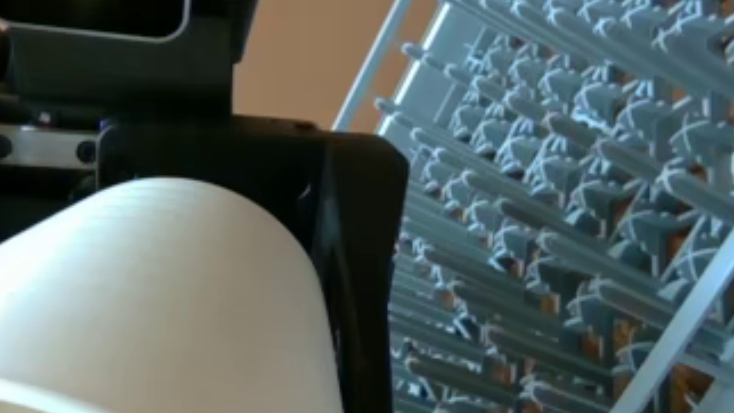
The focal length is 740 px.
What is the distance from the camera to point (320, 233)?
0.167 metres

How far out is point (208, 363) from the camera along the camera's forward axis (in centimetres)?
8.0

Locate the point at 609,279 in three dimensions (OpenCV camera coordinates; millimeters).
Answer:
(130, 40, 398)

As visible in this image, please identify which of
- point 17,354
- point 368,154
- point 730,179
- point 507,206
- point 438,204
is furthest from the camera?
point 438,204

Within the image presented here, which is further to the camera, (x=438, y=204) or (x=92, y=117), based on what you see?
(x=438, y=204)

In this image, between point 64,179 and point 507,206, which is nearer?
point 64,179

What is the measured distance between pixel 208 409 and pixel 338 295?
8.4 centimetres

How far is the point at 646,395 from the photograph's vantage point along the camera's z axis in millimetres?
258

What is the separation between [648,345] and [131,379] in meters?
0.344

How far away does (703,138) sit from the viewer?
38.8 cm

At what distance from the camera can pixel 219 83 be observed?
17.2 cm

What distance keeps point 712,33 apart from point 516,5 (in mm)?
168

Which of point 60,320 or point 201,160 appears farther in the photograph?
point 201,160

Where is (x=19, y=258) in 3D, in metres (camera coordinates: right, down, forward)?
(-0.045, 0.007, 0.094)

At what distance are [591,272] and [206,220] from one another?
338 mm

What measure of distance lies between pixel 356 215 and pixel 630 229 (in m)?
0.291

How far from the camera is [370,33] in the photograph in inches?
32.90

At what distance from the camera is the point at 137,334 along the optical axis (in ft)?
0.257

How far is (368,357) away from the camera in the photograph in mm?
148

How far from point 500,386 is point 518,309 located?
0.049 meters

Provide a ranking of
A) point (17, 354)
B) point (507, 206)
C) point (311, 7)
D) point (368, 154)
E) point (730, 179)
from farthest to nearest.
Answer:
point (311, 7) → point (507, 206) → point (730, 179) → point (368, 154) → point (17, 354)

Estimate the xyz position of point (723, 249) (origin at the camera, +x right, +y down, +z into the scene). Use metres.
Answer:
(0.120, 0.015, 0.251)

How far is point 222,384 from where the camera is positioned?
0.255 feet
